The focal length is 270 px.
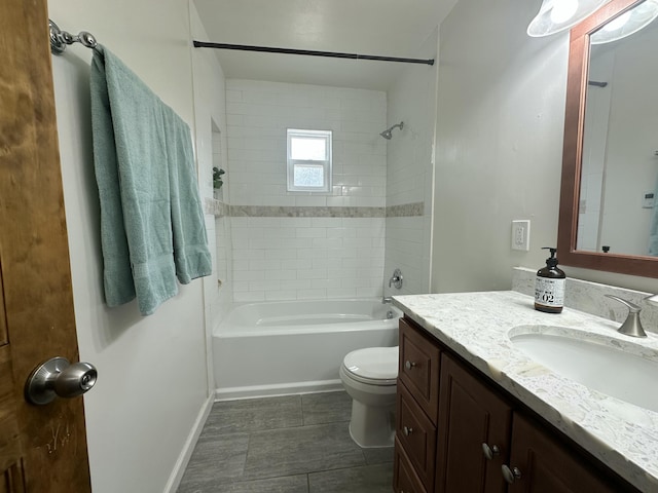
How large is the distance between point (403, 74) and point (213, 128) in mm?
1679

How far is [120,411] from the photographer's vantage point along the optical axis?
2.93 ft

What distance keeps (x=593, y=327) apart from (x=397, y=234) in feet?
6.03

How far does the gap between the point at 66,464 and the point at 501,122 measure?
5.90 feet

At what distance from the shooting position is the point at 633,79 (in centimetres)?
82

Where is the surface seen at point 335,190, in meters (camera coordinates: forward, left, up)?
(2.82, -0.07, 0.58)

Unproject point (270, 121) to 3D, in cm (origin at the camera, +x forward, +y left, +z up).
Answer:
(264, 56, 120)

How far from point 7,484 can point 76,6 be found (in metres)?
1.06

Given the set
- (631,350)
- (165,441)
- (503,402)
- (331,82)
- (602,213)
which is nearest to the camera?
(503,402)

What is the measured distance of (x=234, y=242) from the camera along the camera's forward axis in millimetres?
2727

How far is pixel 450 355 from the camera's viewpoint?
2.52 feet

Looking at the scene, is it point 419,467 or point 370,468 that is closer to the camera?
point 419,467

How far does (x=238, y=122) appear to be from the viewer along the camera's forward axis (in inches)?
102

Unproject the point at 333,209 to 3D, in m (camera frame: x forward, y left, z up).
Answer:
(2.83, -0.05, 0.39)

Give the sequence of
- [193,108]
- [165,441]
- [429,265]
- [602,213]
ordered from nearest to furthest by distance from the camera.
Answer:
[602,213], [165,441], [193,108], [429,265]

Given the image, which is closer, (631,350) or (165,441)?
(631,350)

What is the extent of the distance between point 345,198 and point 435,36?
1.46 meters

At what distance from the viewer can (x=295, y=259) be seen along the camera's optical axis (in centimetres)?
282

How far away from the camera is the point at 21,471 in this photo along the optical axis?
392 millimetres

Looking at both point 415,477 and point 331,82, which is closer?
point 415,477

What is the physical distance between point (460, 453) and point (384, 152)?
2652 millimetres

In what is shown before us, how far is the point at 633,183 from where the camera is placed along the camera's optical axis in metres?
0.82

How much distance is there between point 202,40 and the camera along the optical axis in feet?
6.03
